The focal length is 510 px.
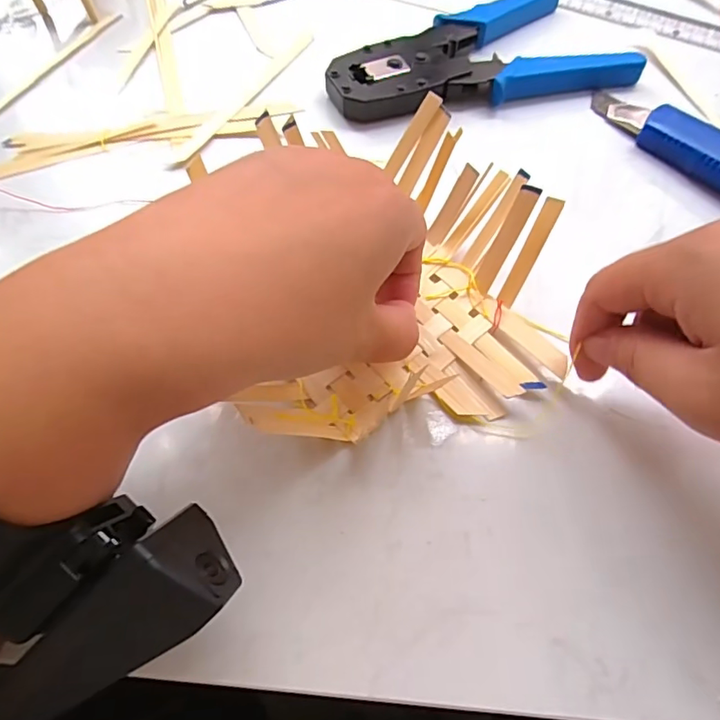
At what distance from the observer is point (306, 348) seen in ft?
0.48

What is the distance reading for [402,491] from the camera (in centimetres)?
20.3

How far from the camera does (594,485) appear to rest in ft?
0.68

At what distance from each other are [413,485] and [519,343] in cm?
8.0

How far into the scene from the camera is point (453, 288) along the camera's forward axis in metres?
0.25

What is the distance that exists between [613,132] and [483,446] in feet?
0.73

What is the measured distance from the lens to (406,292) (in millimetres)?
222

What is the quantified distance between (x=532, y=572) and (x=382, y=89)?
0.877ft

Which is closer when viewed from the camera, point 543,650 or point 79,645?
point 79,645

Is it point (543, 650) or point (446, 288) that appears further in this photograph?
point (446, 288)

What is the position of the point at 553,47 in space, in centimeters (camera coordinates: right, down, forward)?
(13.1, -21.0, 34.4)

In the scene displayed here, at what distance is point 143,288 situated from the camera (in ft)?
0.39

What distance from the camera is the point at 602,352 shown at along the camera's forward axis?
19.2 centimetres

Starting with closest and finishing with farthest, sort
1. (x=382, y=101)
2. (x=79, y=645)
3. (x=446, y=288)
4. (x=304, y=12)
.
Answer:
(x=79, y=645)
(x=446, y=288)
(x=382, y=101)
(x=304, y=12)

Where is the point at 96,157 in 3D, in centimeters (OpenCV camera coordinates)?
(-14.5, -11.1, 29.0)

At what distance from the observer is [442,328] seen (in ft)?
0.78

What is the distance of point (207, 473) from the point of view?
0.683 ft

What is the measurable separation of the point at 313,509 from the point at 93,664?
84mm

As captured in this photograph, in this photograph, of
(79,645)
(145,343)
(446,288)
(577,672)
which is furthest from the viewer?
(446,288)

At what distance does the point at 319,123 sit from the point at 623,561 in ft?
0.91

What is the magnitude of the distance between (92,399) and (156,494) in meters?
0.10

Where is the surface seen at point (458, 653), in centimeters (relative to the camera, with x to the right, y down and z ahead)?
(3.4, 10.2, 17.6)

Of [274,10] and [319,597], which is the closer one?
[319,597]
